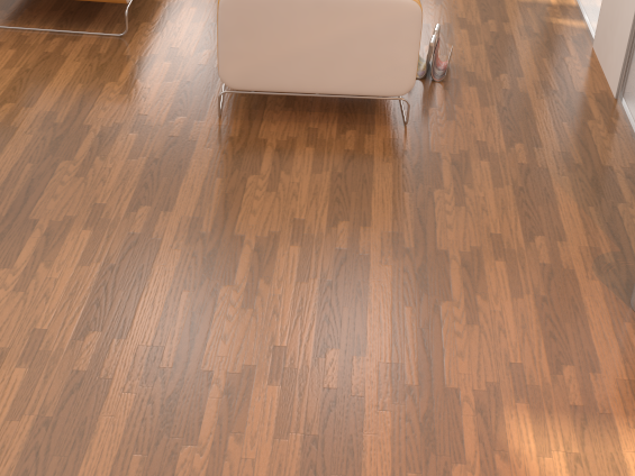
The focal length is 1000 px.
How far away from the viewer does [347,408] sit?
10.3 feet

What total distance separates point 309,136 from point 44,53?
158 centimetres

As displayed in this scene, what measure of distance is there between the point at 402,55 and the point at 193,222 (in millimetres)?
1291

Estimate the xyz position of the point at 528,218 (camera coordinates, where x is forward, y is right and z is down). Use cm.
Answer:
(413, 88, -8)

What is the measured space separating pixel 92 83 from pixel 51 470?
2.55 m

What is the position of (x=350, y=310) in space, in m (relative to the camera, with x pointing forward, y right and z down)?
(3.56, 0.12, 0.26)

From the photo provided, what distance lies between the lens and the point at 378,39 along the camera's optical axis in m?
4.48

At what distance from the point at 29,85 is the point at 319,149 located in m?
1.49

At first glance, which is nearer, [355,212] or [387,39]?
[355,212]

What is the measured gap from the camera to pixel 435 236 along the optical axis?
3980mm

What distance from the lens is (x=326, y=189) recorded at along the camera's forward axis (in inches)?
167

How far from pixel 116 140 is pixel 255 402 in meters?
1.80

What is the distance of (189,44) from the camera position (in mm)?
5442

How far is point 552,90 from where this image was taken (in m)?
5.21

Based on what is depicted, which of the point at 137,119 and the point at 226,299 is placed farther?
the point at 137,119

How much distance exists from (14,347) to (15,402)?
10.4 inches

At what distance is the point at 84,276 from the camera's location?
12.0 ft

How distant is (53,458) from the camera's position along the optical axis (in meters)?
2.93

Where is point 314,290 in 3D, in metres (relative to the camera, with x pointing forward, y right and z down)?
(3.65, -0.01, 0.19)

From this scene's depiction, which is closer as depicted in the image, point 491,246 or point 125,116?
point 491,246

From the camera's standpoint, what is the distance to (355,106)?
492cm

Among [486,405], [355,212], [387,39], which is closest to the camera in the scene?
[486,405]

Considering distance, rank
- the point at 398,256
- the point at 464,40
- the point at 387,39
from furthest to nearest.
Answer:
the point at 464,40
the point at 387,39
the point at 398,256
